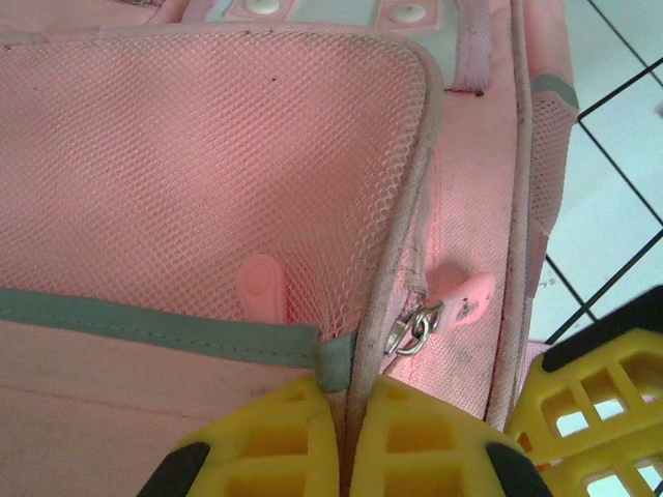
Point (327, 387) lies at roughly 8.2 cm from the camera.
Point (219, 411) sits 10.3 cm from the camera.
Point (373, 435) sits 6.7 cm from the camera.
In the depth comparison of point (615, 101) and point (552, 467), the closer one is point (552, 467).
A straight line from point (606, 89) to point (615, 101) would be 1.2 cm long.
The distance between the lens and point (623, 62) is 32.9 cm.
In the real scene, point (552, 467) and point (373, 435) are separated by 6.8 cm, point to point.
